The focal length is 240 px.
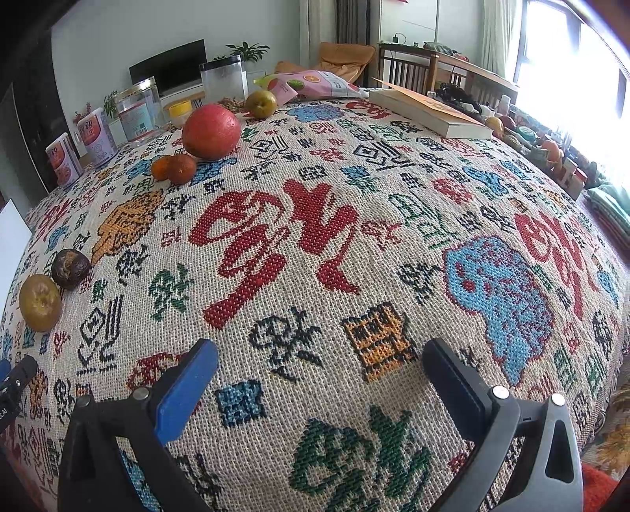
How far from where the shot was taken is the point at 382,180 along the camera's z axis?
19.6cm

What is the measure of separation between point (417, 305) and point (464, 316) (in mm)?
29

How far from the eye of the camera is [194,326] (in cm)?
11.8

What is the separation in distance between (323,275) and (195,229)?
107mm

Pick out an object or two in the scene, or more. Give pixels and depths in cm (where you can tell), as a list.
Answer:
- pear (39, 302)
- book (428, 112): 27.9 cm
- red fruit (211, 131): 19.6 cm
- snack bag (315, 84): 34.5 cm

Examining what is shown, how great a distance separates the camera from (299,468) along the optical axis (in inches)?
3.03

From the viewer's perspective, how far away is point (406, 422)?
88mm

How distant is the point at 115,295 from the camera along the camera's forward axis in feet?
0.421

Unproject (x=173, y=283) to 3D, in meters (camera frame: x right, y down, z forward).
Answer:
(-0.092, 0.008, 0.135)

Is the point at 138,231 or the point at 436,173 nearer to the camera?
the point at 138,231

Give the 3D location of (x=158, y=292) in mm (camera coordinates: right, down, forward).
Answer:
(-103, 13, 131)

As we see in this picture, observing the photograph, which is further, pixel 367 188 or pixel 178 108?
pixel 178 108

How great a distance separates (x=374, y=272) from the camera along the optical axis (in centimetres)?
13.7

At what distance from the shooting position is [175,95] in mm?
1696

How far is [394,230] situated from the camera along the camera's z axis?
15.8 cm

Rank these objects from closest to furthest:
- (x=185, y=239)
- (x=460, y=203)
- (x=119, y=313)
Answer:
(x=119, y=313) < (x=185, y=239) < (x=460, y=203)

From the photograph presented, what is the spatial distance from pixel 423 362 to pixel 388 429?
36mm

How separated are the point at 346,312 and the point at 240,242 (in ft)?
0.273
